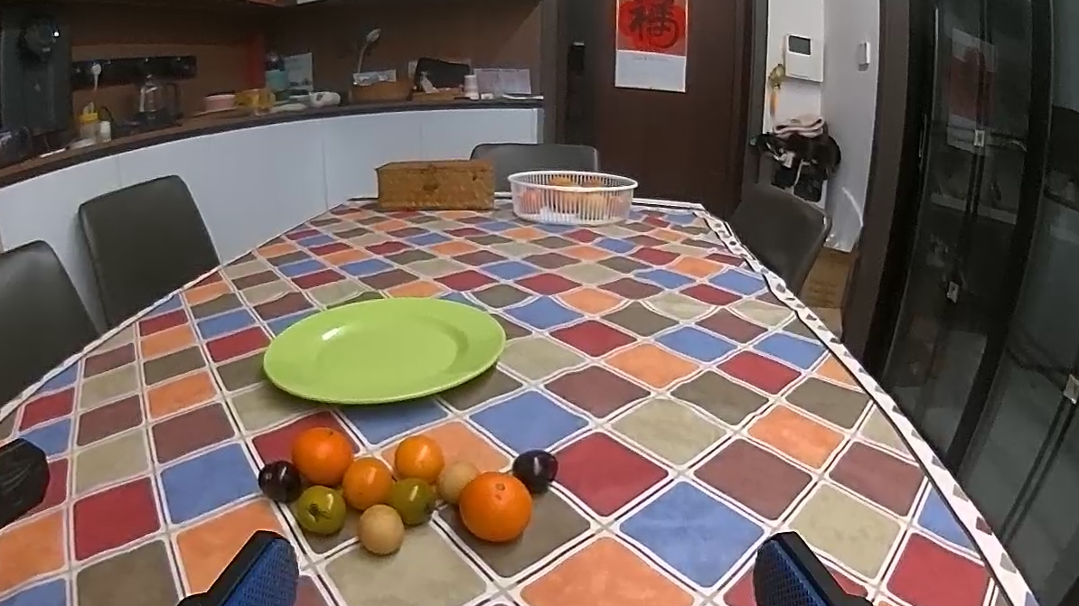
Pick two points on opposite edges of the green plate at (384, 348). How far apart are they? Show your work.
Actual span ≈ 22.0 cm
Edge pixels: (264, 359), (504, 341)
Span in the image = √((504 − 264)² + (359 − 341)²) = 241 px
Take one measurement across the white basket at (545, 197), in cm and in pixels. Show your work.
Actual span ≈ 23.8 cm
Edge pixels: (511, 197), (633, 197)
Span in the image = 633 − 511 = 122 px
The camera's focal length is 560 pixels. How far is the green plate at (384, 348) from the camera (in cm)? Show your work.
Distance from the camera = focal length × actual span / span in the image = 560 × 22.0 / 241 = 51.1 cm
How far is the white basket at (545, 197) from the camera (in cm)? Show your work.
Distance from the camera = focal length × actual span / span in the image = 560 × 23.8 / 122 = 109.2 cm
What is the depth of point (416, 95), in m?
2.08
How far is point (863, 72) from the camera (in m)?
1.62
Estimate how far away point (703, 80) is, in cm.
227.2
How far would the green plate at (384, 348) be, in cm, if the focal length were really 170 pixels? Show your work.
Distance from the camera = focal length × actual span / span in the image = 170 × 22.0 / 241 = 15.5 cm
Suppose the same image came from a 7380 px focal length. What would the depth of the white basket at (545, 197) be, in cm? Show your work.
Distance from the camera = focal length × actual span / span in the image = 7380 × 23.8 / 122 = 1439.7 cm
